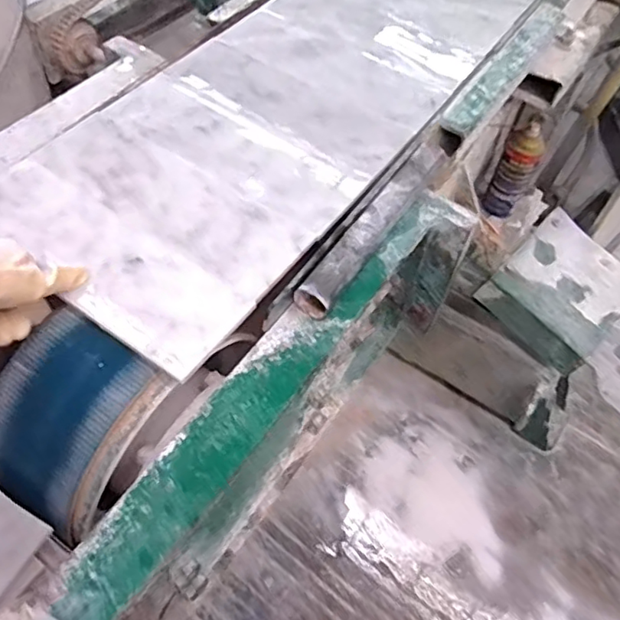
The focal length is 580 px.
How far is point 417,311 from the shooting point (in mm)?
787

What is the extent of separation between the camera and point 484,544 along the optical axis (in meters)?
1.158

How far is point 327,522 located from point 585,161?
1228mm

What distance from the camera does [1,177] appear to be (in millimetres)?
593

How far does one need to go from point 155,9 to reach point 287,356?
1772mm

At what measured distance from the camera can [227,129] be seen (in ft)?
2.164

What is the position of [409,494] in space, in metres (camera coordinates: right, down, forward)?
(0.210, 0.388, 1.218)

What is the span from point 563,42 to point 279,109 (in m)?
0.536

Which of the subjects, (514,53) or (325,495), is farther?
(325,495)

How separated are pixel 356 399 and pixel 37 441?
899mm

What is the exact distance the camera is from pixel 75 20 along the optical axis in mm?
1431

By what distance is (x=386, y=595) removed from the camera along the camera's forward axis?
3.601ft

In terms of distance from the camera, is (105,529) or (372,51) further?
(372,51)

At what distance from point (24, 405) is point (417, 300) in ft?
1.585

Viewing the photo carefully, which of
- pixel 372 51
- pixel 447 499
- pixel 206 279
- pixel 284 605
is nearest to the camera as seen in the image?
pixel 206 279

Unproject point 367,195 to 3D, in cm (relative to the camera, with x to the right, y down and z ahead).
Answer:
(6.2, -12.3, 62.1)

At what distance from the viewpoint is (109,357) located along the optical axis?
19.97 inches

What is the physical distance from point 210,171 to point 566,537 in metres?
1.037

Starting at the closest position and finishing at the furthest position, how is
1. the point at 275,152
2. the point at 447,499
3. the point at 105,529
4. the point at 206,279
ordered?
the point at 105,529
the point at 206,279
the point at 275,152
the point at 447,499

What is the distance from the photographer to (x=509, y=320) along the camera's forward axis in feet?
3.571

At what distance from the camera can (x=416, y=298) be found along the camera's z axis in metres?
0.770

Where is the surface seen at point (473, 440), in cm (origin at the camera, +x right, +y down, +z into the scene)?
(36.2, 28.9, 128.6)

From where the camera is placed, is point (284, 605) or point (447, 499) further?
point (447, 499)
